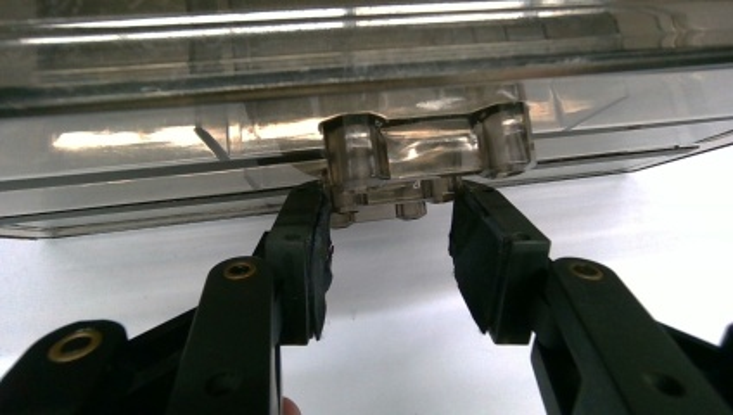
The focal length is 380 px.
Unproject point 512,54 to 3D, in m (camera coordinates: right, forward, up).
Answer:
(0.020, 0.050, 0.021)

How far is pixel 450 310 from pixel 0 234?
0.473ft

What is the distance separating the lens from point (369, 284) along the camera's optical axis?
0.476 feet

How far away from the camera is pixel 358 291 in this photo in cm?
14.4

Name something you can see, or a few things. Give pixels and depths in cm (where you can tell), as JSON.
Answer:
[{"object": "clear latch", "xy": [415, 156]}, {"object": "box", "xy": [175, 104], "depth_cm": 4.1}]

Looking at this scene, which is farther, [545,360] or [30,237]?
[30,237]

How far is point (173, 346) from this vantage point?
0.225 ft

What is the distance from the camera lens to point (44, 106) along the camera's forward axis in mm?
38

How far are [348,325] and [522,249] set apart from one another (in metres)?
0.086

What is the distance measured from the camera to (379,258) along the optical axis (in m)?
0.146

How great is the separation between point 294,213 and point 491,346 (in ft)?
0.352

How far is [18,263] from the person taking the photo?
13.0 cm

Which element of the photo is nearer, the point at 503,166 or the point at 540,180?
the point at 503,166

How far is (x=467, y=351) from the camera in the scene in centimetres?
14.7

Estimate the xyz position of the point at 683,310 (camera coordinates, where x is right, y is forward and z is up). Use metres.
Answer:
(0.137, 0.160, -0.044)

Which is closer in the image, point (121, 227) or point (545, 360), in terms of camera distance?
point (545, 360)

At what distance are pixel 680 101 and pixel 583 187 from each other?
0.349 feet

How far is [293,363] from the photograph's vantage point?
138 millimetres
